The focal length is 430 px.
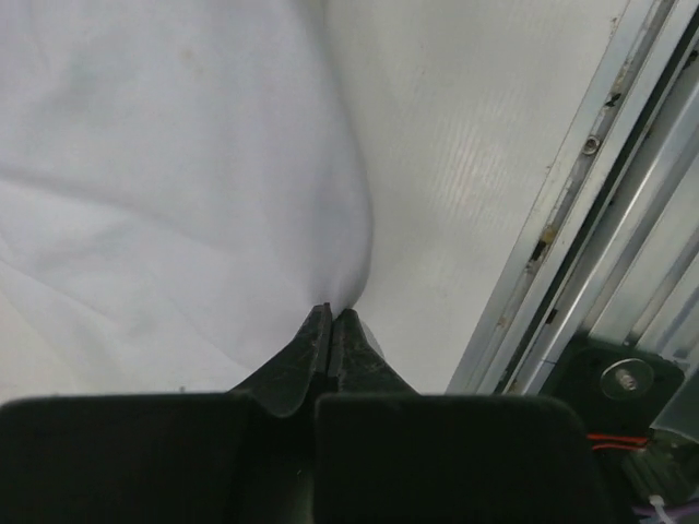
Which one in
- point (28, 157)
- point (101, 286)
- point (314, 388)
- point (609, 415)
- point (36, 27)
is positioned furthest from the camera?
point (609, 415)

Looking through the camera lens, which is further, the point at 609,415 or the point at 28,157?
the point at 609,415

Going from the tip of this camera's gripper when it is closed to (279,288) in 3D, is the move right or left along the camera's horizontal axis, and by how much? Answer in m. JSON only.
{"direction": "left", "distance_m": 0.035}

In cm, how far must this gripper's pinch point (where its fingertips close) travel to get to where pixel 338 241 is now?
8.0

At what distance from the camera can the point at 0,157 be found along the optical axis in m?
0.214

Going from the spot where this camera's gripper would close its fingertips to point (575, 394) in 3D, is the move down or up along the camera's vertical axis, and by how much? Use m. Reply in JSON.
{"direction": "down", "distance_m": 0.063}

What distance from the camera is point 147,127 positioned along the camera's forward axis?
20.7cm

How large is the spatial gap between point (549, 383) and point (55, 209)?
0.303 meters

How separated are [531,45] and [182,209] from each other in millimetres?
184

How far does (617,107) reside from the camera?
212mm

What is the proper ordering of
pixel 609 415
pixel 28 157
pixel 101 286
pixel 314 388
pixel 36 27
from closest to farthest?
1. pixel 314 388
2. pixel 36 27
3. pixel 28 157
4. pixel 101 286
5. pixel 609 415

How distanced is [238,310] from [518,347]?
0.578 ft

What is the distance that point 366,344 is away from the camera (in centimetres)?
10.8

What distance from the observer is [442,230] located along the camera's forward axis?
22.3 centimetres

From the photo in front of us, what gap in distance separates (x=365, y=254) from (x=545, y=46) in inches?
4.98

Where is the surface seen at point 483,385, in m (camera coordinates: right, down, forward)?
(0.087, 0.078, 0.283)

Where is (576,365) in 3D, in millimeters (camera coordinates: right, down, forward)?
(136, 59, 258)

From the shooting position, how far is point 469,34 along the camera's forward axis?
0.183m

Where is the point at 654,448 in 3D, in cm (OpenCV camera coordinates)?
(19.9, 11.8, 27.8)

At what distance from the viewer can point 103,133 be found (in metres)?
0.210

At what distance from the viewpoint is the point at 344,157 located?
0.205 meters

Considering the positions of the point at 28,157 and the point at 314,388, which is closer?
the point at 314,388

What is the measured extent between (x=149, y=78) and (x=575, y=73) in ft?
0.638

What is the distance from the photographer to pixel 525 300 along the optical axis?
10.27 inches

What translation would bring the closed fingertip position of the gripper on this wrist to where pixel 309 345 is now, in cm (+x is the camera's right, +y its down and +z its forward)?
(-0.5, 0.3, -4.5)

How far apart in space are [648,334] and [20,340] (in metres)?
0.383

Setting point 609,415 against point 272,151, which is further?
point 609,415
